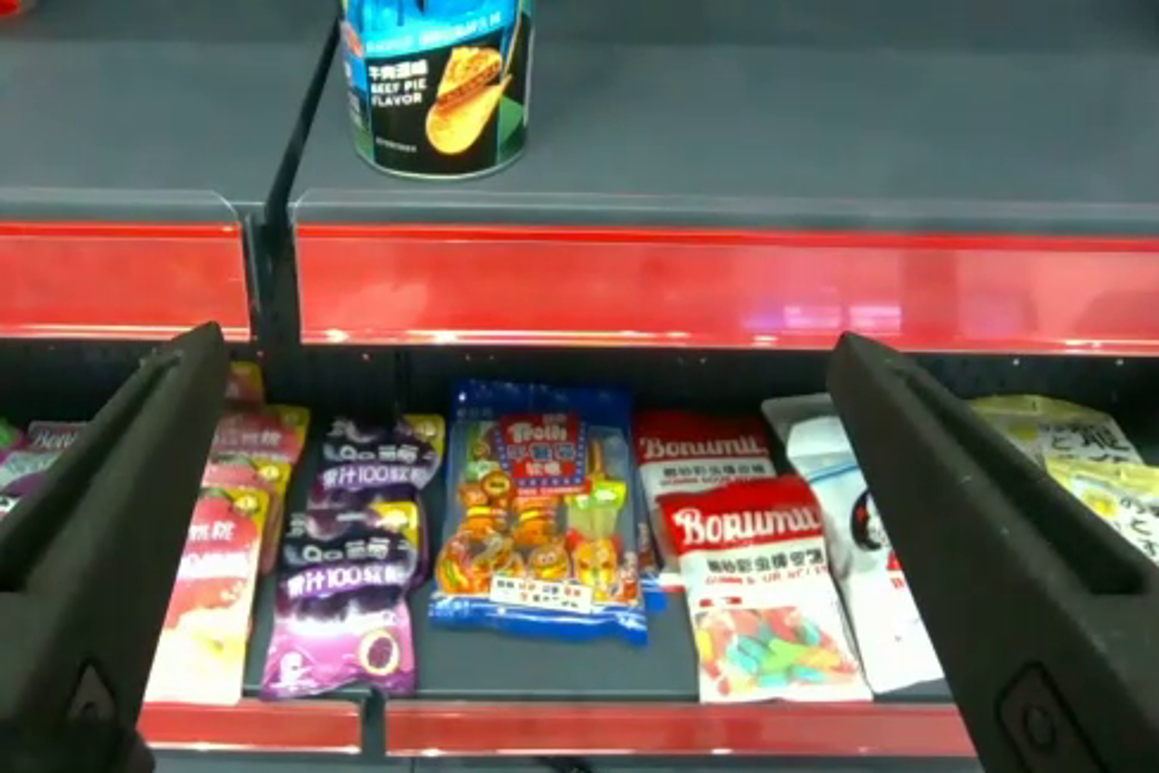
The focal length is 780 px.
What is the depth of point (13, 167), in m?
0.258
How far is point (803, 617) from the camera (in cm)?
55.7
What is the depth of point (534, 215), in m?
0.244
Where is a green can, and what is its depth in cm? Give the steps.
Location: (436, 58)
Edge pixels: (346, 64), (529, 64)
Size in the image = 529 - 346 = 183 px
True size ≈ 5.7 cm
Distance from the camera = focal length × true size / size in the image = 780 × 5.7 / 183 = 24.3 cm
